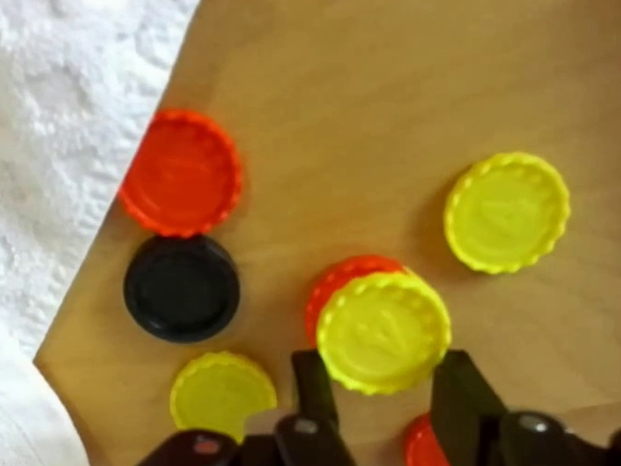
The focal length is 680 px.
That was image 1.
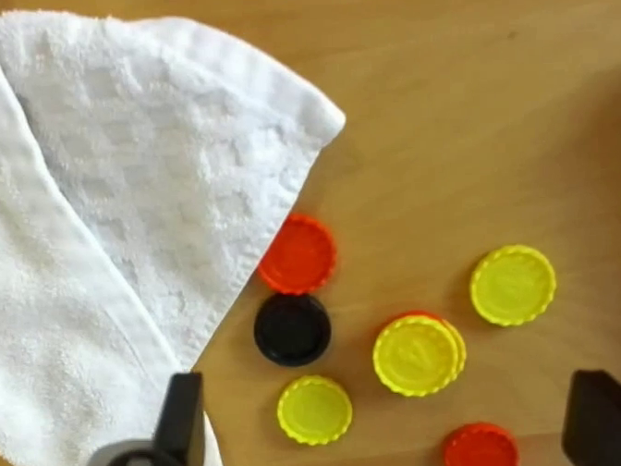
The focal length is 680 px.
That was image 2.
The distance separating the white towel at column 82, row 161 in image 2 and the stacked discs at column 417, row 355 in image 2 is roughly 5.7 in.
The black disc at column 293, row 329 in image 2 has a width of 1.2 in.
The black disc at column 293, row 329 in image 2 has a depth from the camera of 10.8 in.
